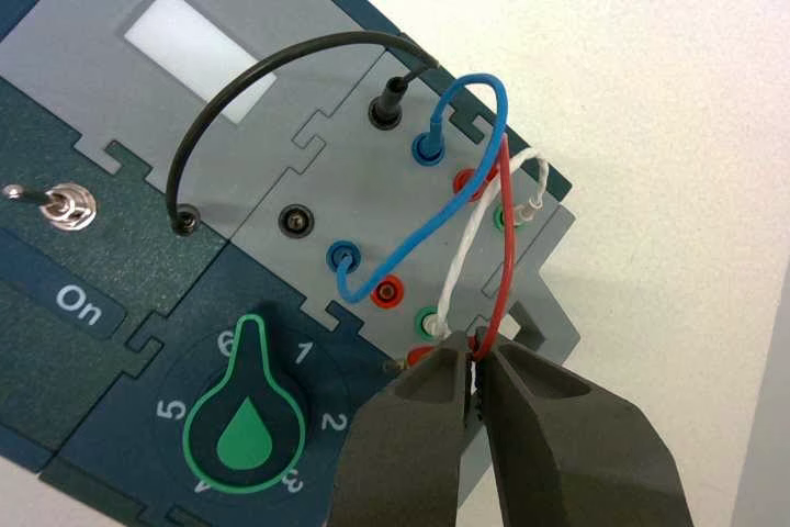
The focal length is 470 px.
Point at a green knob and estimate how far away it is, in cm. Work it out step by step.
Location: (245, 419)
Edge pixels: (211, 389), (304, 438)
Size in pixels = sqrt((304 - 211)^2 + (438 - 389)^2) = 105 px
Physical size: about 3.7 cm
Distance from the camera = focal length * physical size / size in pixels = 470 * 3.7 / 105 = 16.6 cm
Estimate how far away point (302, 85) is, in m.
0.183
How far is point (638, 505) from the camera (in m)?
0.070
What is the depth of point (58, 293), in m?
0.167
